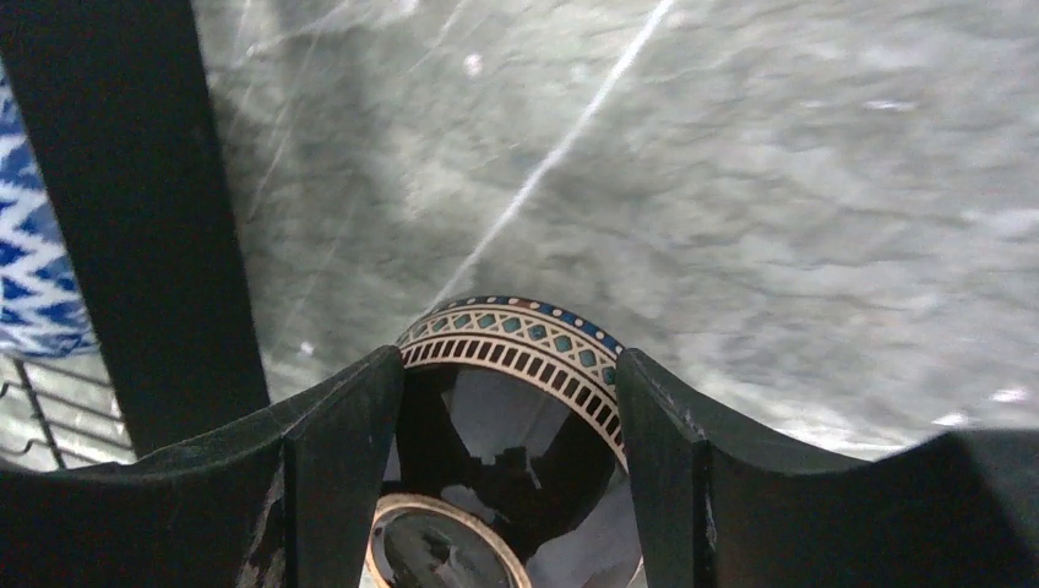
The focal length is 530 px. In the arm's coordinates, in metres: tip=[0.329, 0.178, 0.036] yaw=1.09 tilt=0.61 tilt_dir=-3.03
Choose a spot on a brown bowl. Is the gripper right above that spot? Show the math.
Brown bowl: at (515, 355)
Where the gripper would land: (508, 358)
Offset right in the image ≈ 0.006 m
Offset up in the image ≈ 0.006 m
Image right, in the arm's axes = (cos(yaw), sin(yaw)) = (cos(1.09), sin(1.09)) = (0.462, 0.887)
Image up, in the arm's axes = (-sin(yaw), cos(yaw)) = (-0.887, 0.462)
Move = offset right × image right + offset up × image up = 0.006 × (0.462, 0.887) + 0.006 × (-0.887, 0.462) = (-0.003, 0.008) m
Goal = tip + move = (0.329, 0.178) + (-0.003, 0.008) = (0.326, 0.186) m
Distance to move = √((-0.003)² + 0.008²) = 0.009 m
Lined up (within 0.02 m)? 0.009 < 0.02, so yes
